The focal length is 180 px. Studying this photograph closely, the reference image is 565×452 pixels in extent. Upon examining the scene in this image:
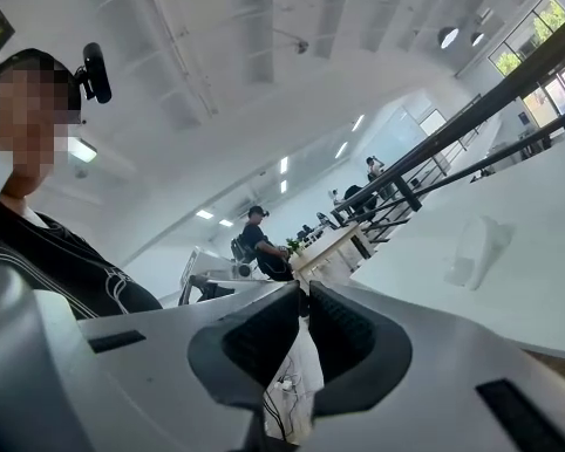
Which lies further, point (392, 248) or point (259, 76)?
point (259, 76)

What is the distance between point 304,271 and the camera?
6.869 feet

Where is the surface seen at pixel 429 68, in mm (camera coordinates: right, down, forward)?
(4679, -4999, 3129)

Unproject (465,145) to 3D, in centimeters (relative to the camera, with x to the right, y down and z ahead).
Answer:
(501.6, -205.0, 300.4)

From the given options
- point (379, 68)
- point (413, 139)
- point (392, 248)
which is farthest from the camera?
point (413, 139)

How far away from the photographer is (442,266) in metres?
0.384

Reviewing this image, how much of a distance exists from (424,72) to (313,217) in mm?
6402

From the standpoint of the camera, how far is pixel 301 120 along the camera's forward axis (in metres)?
3.227

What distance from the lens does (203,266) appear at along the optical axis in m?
0.237

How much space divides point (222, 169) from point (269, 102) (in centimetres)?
165.2

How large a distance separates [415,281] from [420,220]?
20.16 inches

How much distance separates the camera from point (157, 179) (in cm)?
295.8

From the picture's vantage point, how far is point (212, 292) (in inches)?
8.48

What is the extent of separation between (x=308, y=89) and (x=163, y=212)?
3.909 metres

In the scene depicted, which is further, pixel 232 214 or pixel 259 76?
pixel 232 214

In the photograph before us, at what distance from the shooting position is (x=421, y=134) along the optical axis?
168.49 inches

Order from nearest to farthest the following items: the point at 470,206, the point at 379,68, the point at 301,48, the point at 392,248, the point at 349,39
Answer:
the point at 470,206 < the point at 392,248 < the point at 301,48 < the point at 349,39 < the point at 379,68

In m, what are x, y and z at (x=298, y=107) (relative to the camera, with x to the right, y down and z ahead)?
(0.280, -2.466, 3.162)

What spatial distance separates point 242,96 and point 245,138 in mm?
879

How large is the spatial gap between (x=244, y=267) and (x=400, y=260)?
2.006 ft

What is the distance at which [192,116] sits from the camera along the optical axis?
2711 millimetres

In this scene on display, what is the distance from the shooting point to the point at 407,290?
1.396 ft

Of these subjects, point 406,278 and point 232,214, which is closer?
point 406,278
